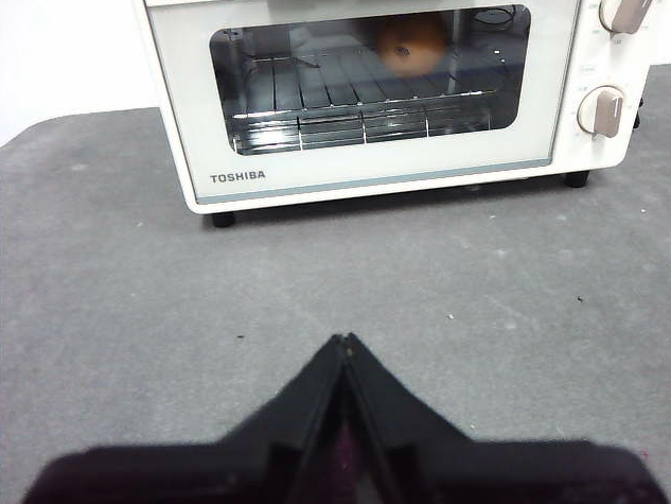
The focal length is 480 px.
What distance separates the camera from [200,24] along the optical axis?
12.58 inches

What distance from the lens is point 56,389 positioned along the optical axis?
282mm

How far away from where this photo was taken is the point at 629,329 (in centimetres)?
28.7

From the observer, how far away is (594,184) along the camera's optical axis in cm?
43.6

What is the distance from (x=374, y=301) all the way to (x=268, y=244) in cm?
11.4

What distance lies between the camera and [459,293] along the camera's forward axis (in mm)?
325

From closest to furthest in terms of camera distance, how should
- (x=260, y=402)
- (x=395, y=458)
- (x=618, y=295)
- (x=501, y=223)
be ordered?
(x=395, y=458)
(x=260, y=402)
(x=618, y=295)
(x=501, y=223)

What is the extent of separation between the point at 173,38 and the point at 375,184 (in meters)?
0.178

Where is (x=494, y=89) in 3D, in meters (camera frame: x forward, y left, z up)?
(0.364, -0.120, 0.123)

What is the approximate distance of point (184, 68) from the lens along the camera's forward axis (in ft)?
1.093

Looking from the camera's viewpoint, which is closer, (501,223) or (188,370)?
(188,370)

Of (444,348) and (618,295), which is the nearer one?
(444,348)

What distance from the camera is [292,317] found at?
31.7cm

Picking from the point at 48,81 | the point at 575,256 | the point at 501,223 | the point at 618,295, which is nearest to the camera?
the point at 618,295

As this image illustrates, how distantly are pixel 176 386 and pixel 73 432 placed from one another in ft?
0.179

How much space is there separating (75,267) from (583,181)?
17.13 inches

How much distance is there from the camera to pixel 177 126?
0.354 meters

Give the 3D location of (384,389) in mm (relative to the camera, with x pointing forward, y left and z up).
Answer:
(96, -10, -28)

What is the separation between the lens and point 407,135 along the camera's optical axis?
1.237ft

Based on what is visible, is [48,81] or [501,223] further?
[48,81]

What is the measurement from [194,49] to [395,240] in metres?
0.200

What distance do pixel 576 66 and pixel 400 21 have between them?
13.6 cm

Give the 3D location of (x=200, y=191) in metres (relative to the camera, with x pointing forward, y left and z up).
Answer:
(0.383, 0.106, 0.048)
